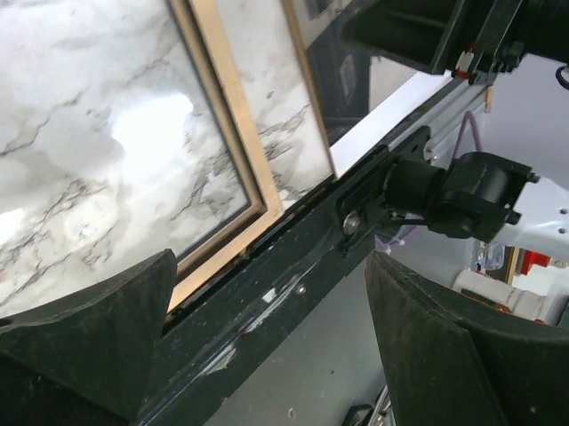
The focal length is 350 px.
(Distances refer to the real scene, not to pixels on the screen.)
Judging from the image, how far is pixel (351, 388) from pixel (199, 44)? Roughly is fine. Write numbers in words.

Fifty-five centimetres.

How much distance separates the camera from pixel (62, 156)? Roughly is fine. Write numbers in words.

Twenty centimetres.

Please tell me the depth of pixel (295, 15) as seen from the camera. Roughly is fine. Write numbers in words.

Twenty-seven centimetres.

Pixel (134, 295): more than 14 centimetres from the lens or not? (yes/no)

No.

